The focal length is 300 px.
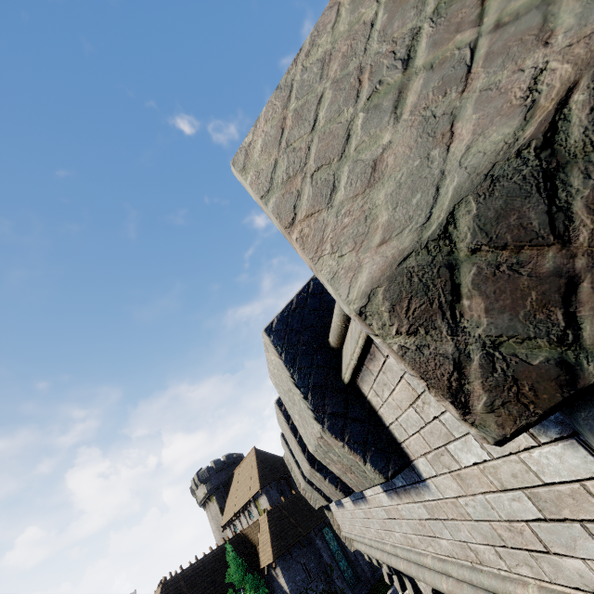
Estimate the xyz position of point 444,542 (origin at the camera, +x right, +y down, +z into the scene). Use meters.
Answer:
(1.28, 2.13, 2.58)

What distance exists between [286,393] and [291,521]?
100 ft

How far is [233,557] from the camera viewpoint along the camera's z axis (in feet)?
65.1

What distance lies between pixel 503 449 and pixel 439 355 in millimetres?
897

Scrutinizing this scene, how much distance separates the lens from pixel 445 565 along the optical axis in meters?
2.65

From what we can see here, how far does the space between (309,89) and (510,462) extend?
204 centimetres

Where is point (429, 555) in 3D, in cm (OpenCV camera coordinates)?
(134, 262, 301)

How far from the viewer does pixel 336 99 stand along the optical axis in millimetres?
1277

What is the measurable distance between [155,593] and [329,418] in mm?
34318

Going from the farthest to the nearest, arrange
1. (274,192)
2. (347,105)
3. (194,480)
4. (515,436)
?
(194,480) → (274,192) → (347,105) → (515,436)

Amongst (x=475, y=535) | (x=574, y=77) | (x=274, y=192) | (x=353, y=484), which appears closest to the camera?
(x=574, y=77)

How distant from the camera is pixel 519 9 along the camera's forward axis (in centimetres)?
89

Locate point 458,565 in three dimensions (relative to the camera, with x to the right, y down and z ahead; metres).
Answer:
(1.33, 2.22, 2.45)

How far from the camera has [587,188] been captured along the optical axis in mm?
817

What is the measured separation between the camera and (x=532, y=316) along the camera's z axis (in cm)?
90

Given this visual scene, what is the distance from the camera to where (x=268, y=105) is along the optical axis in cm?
155

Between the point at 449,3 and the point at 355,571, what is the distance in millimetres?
35656

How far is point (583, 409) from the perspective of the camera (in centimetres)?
93

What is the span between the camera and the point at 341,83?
127 centimetres

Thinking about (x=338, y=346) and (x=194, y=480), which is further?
(x=194, y=480)

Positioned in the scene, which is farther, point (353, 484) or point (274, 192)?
point (353, 484)

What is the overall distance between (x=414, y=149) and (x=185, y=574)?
34.4m

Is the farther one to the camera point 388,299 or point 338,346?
point 338,346
